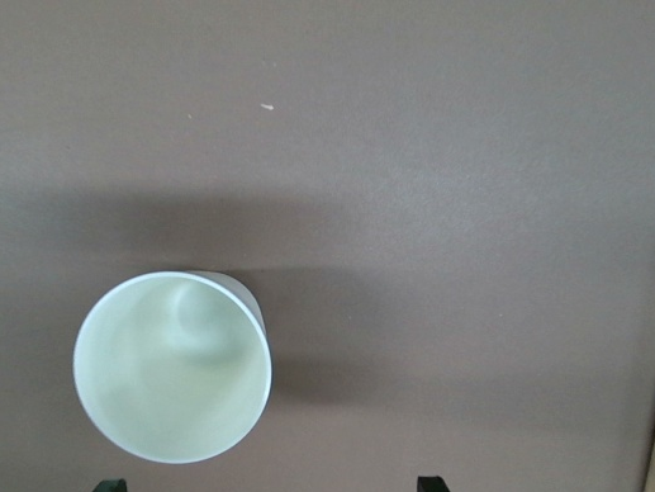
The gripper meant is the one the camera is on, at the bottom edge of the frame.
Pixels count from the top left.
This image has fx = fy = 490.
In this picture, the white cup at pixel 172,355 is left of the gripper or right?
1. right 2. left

2. left

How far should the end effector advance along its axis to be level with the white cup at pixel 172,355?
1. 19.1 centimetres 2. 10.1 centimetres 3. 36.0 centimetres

2. 10.1 centimetres

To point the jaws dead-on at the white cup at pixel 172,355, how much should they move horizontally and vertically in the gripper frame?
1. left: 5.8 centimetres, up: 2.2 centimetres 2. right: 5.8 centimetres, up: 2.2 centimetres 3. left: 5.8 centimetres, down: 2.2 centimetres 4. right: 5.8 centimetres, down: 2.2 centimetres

1. left: 5.8 centimetres, up: 2.2 centimetres

